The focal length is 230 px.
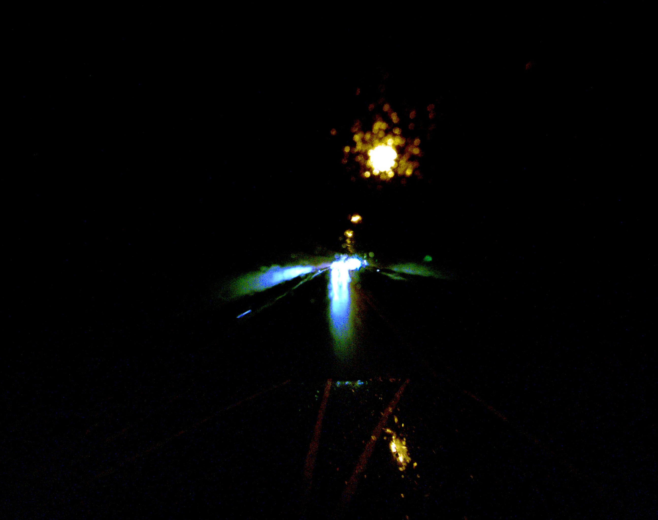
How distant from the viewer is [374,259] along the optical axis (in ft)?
151

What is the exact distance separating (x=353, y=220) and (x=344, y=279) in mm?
5084

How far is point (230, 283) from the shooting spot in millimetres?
8380

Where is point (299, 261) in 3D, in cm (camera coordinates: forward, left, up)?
(2355, 316, 8)

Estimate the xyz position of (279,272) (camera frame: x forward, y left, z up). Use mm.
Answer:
(15383, 3376, -632)

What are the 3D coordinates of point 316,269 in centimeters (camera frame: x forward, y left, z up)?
(3657, 213, -110)

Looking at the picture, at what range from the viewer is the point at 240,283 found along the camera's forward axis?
29.7 feet

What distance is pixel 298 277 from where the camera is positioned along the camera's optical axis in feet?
69.1

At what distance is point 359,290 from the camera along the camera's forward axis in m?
12.4

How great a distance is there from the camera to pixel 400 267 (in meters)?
23.8

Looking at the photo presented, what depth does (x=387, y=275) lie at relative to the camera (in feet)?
73.8

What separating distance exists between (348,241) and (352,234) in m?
11.6

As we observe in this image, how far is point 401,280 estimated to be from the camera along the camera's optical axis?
1731 centimetres

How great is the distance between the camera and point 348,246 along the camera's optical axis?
5930 centimetres
